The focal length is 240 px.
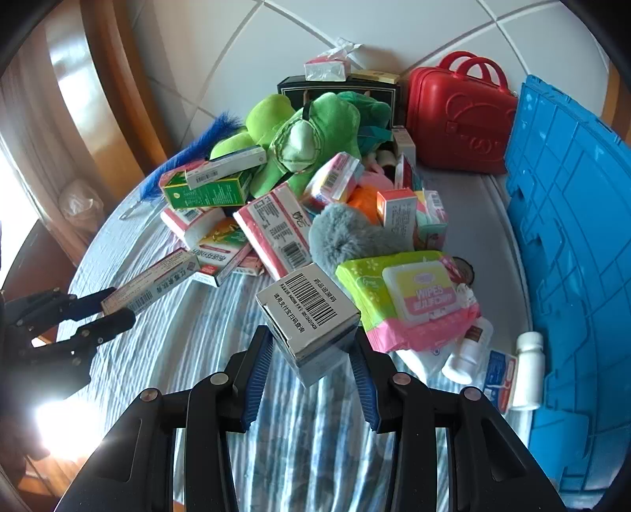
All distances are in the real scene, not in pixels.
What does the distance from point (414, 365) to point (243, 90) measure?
0.794 meters

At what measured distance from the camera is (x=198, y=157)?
432 mm

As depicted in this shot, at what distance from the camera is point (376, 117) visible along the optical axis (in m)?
0.351

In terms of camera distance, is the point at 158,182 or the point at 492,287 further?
the point at 158,182

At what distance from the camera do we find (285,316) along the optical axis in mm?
88

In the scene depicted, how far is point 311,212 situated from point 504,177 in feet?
1.797

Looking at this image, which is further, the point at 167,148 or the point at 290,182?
the point at 167,148

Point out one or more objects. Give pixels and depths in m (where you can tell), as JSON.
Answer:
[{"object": "blue crate", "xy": [572, 236]}, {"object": "barcoded box", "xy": [308, 311], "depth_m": 0.088}]

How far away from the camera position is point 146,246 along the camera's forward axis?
0.436 metres

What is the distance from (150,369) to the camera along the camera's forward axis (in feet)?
0.945

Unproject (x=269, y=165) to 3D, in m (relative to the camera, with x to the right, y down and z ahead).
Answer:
(-0.065, -0.165, 0.359)

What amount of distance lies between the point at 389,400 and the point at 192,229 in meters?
0.397

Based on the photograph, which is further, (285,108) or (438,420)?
(285,108)

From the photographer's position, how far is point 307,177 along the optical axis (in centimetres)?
35.6

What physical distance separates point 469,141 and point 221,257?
54.1 centimetres

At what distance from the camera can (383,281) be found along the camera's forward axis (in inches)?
8.83

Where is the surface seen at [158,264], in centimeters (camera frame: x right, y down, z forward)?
(-13.8, -0.4, 19.0)

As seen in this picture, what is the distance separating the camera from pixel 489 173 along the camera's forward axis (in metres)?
0.456
